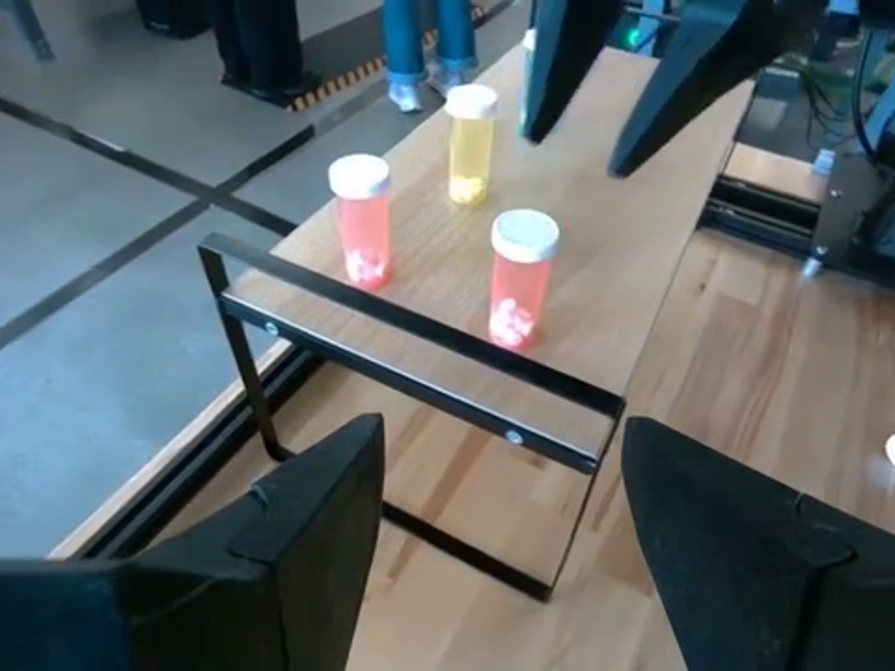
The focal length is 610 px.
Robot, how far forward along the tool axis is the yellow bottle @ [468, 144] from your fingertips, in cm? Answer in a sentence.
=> Measured along the approach axis, the fingertips are short of the yellow bottle @ [468, 144] by 25.4 centimeters.
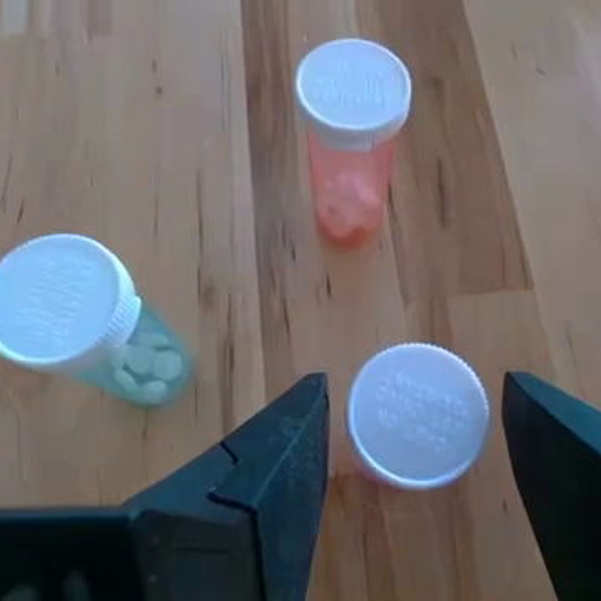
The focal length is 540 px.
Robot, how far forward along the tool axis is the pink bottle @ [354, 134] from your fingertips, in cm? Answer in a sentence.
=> Measured along the approach axis, the fingertips are short of the pink bottle @ [354, 134] by 3.0 centimeters.
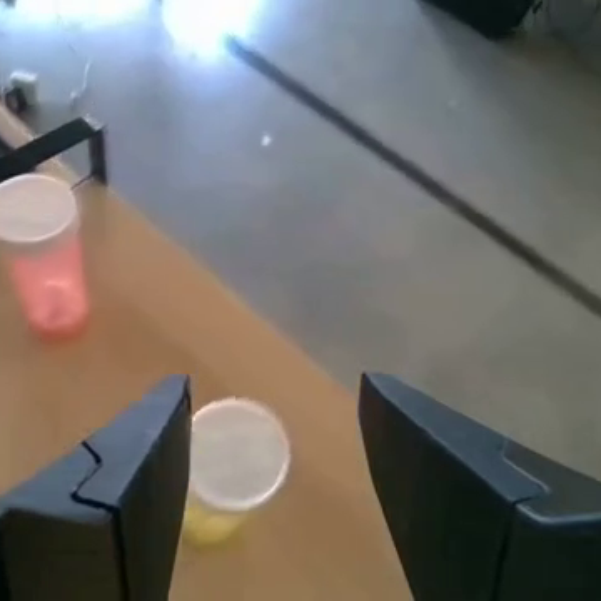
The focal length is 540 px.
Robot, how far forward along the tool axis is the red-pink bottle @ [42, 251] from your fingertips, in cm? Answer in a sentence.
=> Measured along the approach axis, the fingertips are short of the red-pink bottle @ [42, 251] by 5.5 centimeters.
